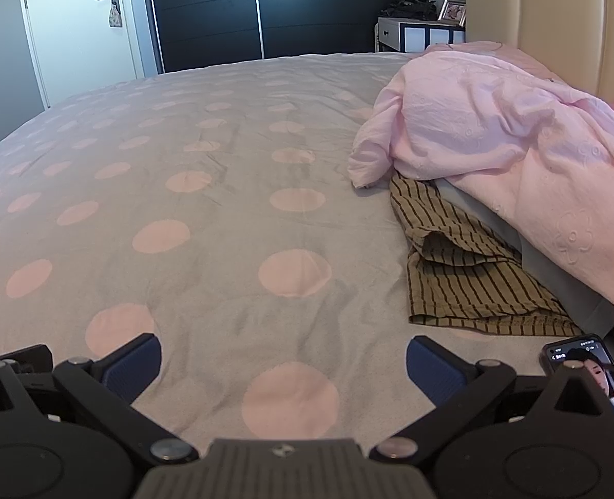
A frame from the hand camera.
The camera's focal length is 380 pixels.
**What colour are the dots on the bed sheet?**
Pink

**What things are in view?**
Bed, pink cloth, striped cloth, phone, headboard, door, gripper

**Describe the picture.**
A gripper faces a bed with a dotted sheet, where a striped brown cloth lies beside a heaped pink cloth and a phone.

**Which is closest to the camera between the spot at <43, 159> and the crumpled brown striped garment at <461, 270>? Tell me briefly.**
That's the crumpled brown striped garment at <461, 270>.

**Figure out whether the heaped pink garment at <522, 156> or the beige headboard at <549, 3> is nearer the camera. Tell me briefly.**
The heaped pink garment sits closer.

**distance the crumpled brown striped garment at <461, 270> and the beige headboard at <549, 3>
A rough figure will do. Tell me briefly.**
The distance is about 116 cm.

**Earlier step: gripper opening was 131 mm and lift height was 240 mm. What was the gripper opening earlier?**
131 mm

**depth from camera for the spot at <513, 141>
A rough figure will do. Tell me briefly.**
It's about 37 cm away.

